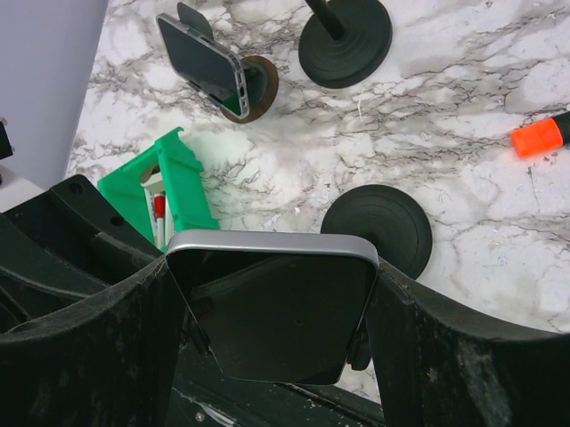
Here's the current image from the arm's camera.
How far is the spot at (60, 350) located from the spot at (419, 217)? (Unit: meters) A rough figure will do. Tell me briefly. The straight-line distance between the spot at (60, 350) and the spot at (419, 217) is 0.32 m.
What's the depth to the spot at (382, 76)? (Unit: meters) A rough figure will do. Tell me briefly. The distance between the lens and the spot at (382, 76) is 0.39 m.
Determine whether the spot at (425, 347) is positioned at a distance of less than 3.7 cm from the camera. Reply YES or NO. NO.
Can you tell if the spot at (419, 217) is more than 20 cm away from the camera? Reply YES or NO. YES.
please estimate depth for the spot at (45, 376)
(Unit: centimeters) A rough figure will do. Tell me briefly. The z-distance from the camera to the spot at (45, 376) is 6 cm.
